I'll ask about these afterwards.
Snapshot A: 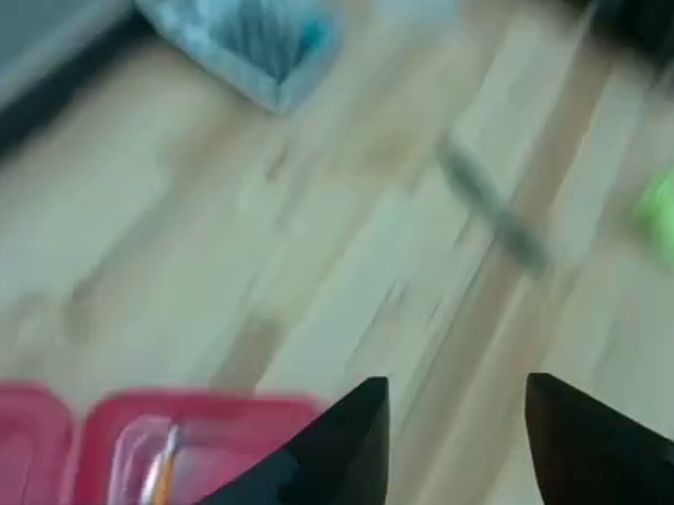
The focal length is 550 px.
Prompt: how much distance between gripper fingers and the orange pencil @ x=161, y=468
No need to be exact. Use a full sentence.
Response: The straight-line distance between the gripper tips and the orange pencil @ x=161, y=468 is 0.28 m.

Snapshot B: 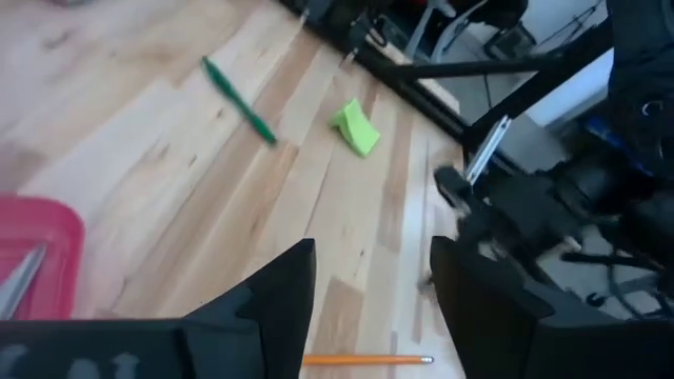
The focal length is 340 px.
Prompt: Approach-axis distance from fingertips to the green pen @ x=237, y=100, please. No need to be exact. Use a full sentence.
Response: The remaining forward travel before the fingers are even with the green pen @ x=237, y=100 is 0.34 m.

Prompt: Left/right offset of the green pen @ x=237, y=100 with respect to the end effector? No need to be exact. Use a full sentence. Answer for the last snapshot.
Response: Measured sideways from the fingers, the position of the green pen @ x=237, y=100 is 0.14 m to the left.

